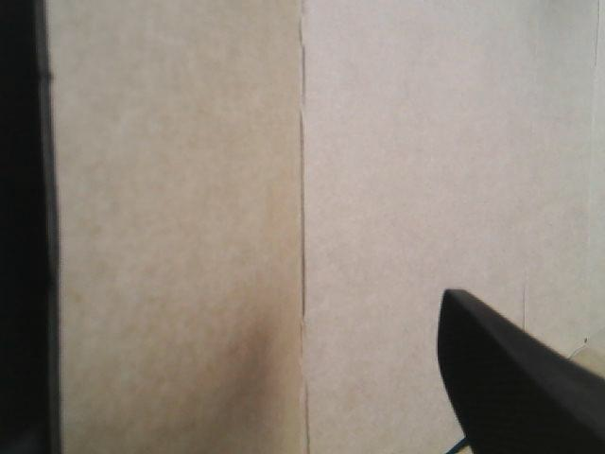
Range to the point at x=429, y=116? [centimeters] about 21.7 centimeters
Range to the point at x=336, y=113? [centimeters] about 17.6 centimeters
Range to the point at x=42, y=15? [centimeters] about 10.6 centimeters
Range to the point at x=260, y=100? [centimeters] about 15.1 centimeters
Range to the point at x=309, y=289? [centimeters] about 17.3 centimeters
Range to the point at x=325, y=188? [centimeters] about 17.5 centimeters
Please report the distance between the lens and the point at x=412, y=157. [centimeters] about 21.0 centimeters
